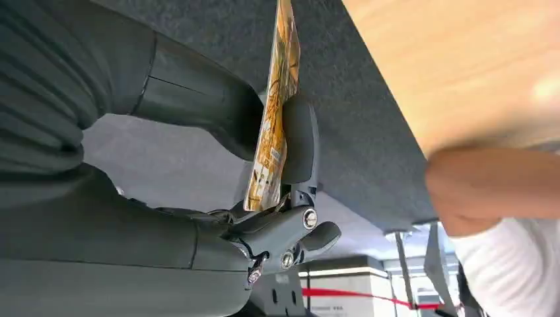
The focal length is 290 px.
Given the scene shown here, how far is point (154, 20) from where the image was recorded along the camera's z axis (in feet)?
3.508
